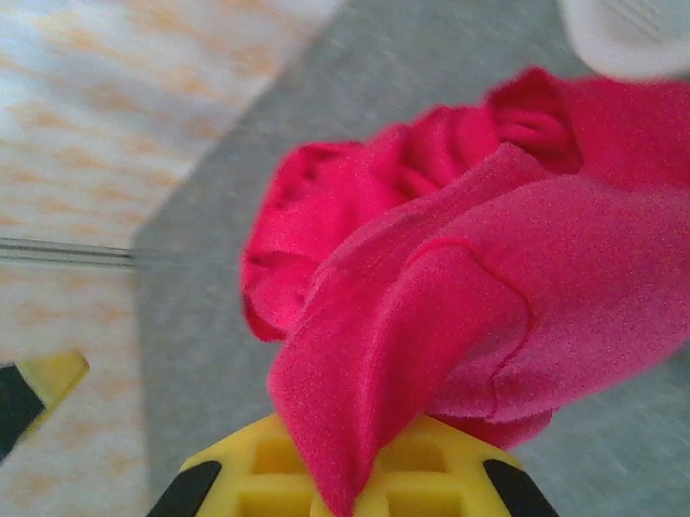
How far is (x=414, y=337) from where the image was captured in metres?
0.081

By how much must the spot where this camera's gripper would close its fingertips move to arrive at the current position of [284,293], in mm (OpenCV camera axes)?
(-67, 4, 339)

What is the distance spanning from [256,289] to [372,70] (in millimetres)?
270

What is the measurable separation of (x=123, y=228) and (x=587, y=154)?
2.679 feet

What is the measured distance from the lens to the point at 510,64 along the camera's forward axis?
328 mm

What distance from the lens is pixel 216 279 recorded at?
0.610 meters

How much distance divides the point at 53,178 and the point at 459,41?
61.8cm

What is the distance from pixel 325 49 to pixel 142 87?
0.236 m

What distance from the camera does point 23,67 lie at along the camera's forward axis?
46.3 centimetres

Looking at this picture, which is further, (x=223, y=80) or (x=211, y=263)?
(x=211, y=263)

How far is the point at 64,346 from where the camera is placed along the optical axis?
2.527ft

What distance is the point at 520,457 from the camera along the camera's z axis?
0.975 ft

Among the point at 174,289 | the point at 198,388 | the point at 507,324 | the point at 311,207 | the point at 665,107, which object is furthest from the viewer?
the point at 174,289

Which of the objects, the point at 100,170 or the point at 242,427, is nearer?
the point at 242,427

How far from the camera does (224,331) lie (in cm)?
58.2

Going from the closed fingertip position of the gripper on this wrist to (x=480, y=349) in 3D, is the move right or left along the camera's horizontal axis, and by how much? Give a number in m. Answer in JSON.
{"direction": "right", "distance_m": 0.026}

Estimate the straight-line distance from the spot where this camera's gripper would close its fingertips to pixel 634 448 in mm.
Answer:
249

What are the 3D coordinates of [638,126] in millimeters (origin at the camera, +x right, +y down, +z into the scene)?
(162, -72, 233)

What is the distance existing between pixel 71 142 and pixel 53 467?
53.0 cm

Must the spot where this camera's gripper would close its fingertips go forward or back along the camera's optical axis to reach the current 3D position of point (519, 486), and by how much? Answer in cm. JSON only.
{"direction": "back", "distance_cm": 3.6}

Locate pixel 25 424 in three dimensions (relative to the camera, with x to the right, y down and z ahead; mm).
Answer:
(-207, 108, 266)

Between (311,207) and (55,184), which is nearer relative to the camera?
(311,207)

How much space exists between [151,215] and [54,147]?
0.230 m

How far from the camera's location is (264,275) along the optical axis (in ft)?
1.582

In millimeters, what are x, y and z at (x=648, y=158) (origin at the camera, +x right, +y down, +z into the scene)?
(163, -52, 227)

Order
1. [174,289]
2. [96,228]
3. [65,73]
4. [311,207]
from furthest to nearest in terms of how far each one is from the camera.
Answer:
[96,228] > [174,289] > [65,73] > [311,207]

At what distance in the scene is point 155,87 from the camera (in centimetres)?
52.8
